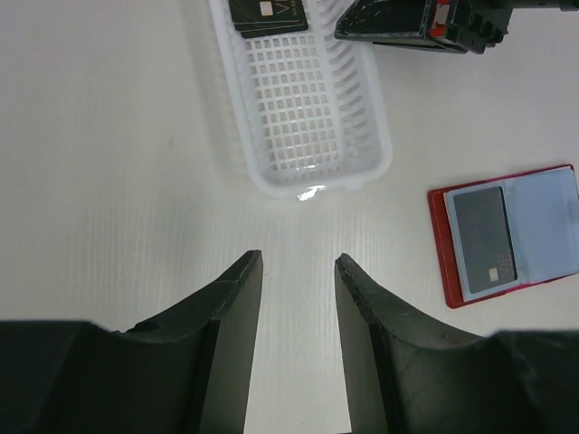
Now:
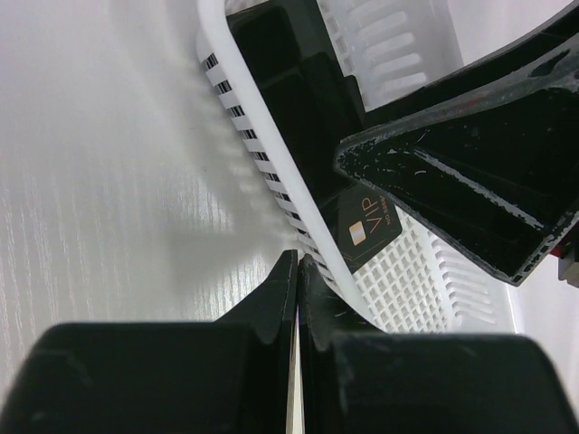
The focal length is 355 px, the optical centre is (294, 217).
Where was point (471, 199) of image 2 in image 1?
out of view
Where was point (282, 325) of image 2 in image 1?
on the gripper
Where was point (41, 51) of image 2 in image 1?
out of view
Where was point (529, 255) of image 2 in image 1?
moved
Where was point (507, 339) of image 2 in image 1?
on the gripper
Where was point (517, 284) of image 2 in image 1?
moved
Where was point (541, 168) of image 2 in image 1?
out of view
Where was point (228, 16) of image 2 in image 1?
out of view
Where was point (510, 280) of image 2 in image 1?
moved
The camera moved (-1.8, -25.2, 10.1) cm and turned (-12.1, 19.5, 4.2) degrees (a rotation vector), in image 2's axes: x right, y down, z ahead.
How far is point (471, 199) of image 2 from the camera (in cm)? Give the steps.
Same point in image 1: out of view, so can't triangulate
Estimated depth ≈ 12.1 cm
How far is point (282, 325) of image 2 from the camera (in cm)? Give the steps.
Same point in image 1: it moves with the camera, so can't triangulate
Estimated depth ≈ 7.5 cm
